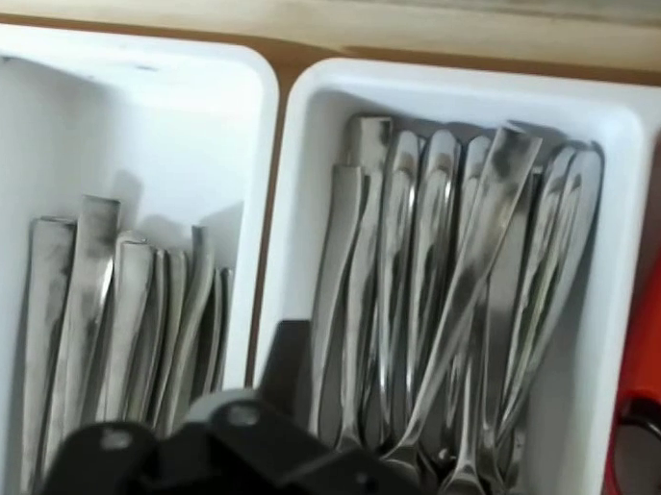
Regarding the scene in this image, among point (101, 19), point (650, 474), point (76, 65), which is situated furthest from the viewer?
point (76, 65)

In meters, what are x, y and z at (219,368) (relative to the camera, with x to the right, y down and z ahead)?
(-0.046, 0.050, 0.294)

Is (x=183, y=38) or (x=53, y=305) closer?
(x=183, y=38)

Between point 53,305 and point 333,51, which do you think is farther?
point 53,305

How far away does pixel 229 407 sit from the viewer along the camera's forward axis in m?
0.116

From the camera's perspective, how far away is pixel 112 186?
0.317 meters

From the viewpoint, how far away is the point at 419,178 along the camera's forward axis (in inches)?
10.86

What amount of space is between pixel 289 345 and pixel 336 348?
14.4 centimetres

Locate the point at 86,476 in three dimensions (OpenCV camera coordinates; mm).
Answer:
(-34, 32, 100)

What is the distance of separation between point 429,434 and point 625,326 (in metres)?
0.087

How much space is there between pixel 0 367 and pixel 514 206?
227 millimetres

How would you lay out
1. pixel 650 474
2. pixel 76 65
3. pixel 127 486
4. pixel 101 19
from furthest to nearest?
pixel 76 65
pixel 101 19
pixel 650 474
pixel 127 486

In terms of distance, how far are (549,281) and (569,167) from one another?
4.4 cm

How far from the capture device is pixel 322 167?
27.4 centimetres

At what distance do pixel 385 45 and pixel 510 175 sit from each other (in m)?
0.069

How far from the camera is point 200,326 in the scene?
0.301 meters

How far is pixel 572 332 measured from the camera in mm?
262

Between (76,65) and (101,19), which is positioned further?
(76,65)

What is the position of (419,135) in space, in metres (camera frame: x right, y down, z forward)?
(0.035, -0.044, 0.279)

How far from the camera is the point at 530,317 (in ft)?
0.856

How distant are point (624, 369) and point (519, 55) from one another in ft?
0.376

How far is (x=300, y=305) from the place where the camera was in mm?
271

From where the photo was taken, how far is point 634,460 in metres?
0.248
